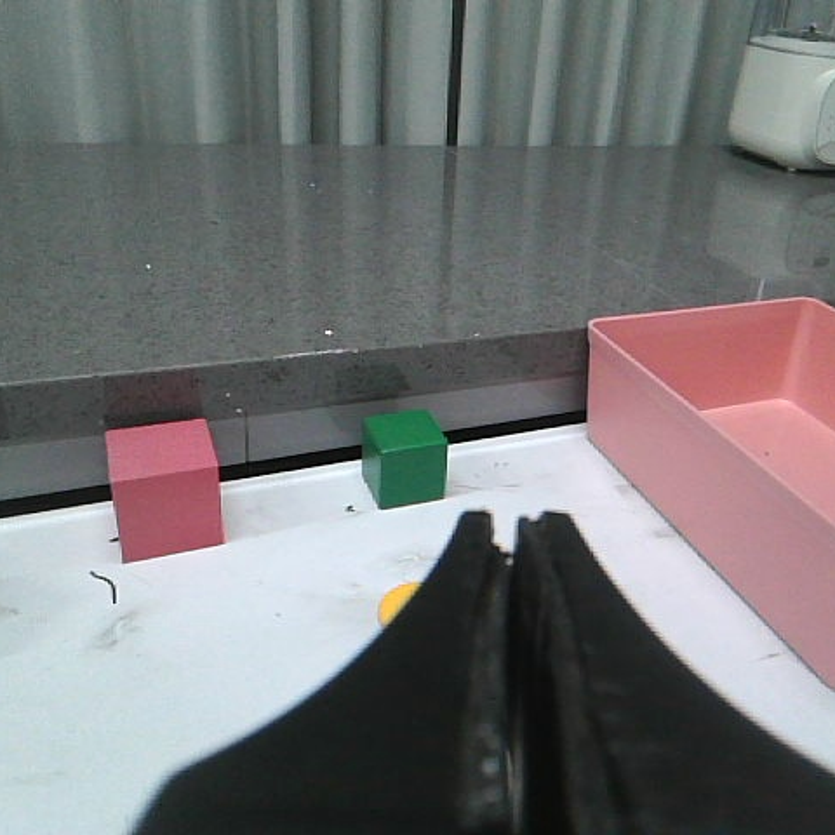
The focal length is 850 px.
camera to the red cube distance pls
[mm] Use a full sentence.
Measured from the camera, the red cube is 515 mm away.
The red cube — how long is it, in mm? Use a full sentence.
The estimated length of the red cube is 79 mm.
